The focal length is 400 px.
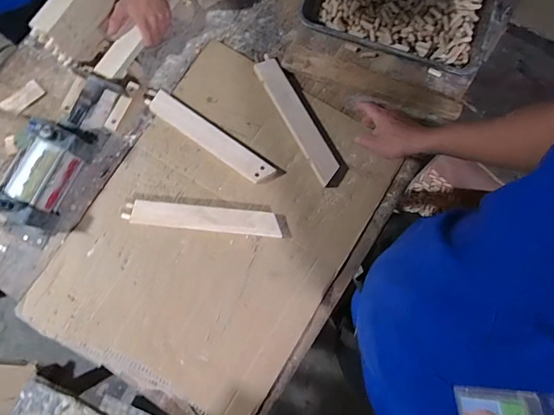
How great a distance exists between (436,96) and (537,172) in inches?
21.70

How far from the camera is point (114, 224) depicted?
76.8cm

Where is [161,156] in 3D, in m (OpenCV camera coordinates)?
(-0.236, -0.104, 0.802)

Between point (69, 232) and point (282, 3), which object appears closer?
point (69, 232)

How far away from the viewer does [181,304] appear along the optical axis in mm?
750

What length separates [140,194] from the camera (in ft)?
2.566

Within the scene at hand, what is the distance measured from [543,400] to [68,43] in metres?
0.896

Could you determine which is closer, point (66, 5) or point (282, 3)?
point (66, 5)

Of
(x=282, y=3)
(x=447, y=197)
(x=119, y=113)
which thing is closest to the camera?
(x=119, y=113)

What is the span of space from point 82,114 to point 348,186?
54.8cm

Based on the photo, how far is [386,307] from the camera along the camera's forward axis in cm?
46.6

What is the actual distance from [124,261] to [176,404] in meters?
0.279

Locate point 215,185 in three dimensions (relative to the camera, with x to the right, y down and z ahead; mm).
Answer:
(-123, -45, 792)

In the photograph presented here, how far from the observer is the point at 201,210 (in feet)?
2.489

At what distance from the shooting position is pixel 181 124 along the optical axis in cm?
79.3

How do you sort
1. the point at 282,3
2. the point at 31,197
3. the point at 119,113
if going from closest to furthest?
the point at 31,197 < the point at 119,113 < the point at 282,3

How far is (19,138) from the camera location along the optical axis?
0.797m

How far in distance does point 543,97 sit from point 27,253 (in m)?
1.891

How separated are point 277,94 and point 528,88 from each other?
1336 mm

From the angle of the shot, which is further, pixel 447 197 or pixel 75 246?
pixel 447 197

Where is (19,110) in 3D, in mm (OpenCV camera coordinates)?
(-552, -208, 836)

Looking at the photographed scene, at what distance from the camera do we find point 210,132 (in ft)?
2.595

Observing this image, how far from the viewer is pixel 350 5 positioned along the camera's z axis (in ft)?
2.747
